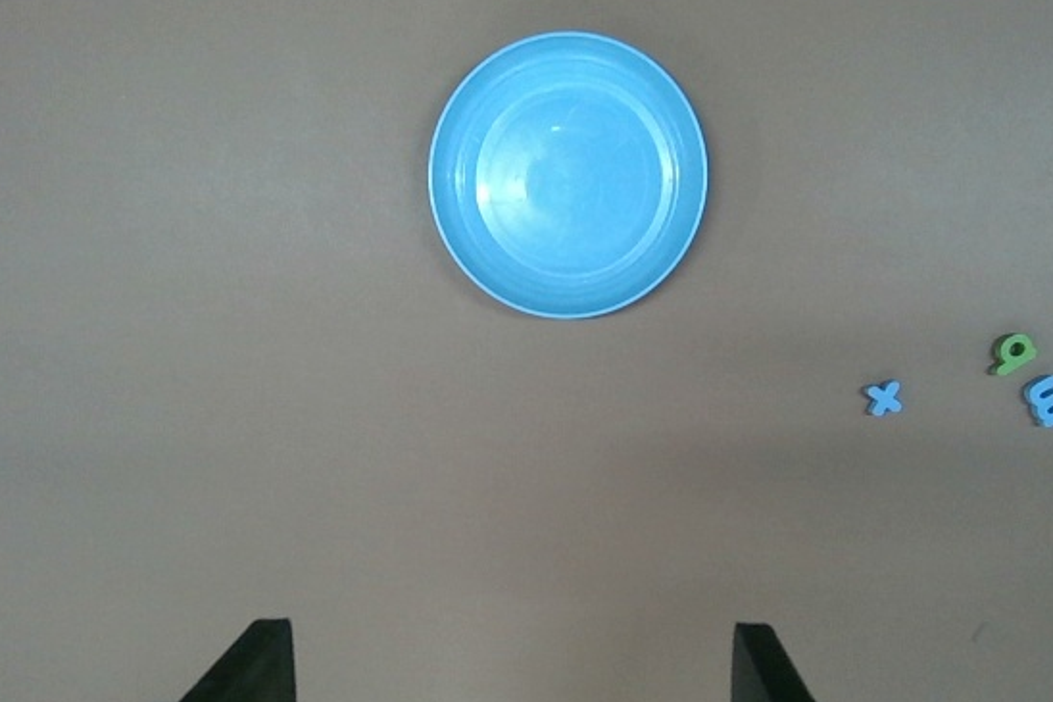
will need to grip the blue plate, how wide is it
A) 4.4 cm
B) 9.4 cm
C) 19.9 cm
C

Range to the blue plate?
A) 32.7 cm
B) 54.2 cm
B

